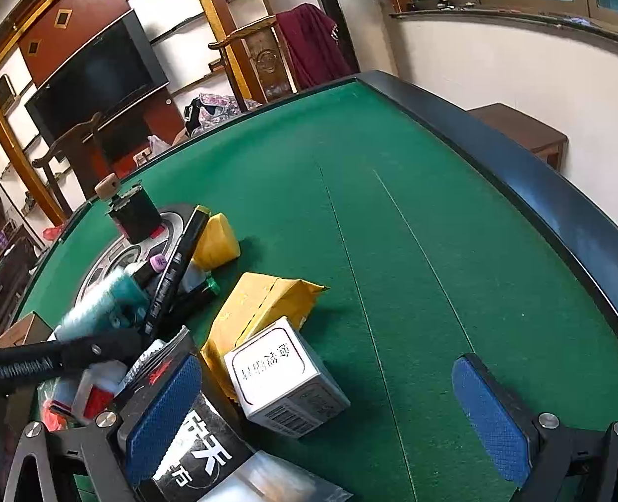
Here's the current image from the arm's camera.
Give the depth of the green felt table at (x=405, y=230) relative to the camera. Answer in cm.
I'd say 21.4 cm.
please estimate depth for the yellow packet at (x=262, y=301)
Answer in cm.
Roughly 16.8 cm.
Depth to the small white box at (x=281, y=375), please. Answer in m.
I'd say 0.110 m.
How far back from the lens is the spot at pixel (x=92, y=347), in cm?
Its depth is about 13.2 cm.
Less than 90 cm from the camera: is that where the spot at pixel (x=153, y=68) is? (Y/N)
N.
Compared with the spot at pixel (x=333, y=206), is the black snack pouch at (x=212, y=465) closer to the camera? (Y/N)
Y.
